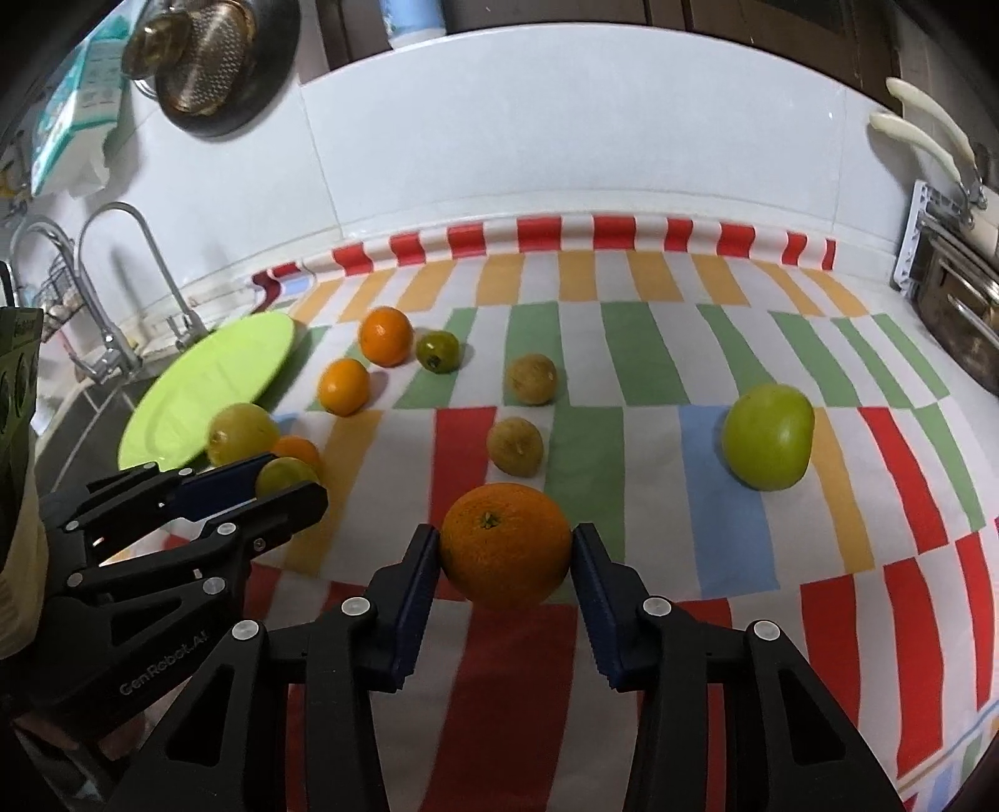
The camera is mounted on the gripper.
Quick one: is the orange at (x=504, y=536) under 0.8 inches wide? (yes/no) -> no
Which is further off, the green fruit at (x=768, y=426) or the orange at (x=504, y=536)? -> The green fruit, I'd say.
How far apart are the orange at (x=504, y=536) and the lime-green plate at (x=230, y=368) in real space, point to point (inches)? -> The distance is about 13.6 inches.
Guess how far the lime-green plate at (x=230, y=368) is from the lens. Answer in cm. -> Roughly 30.2 centimetres from the viewpoint.
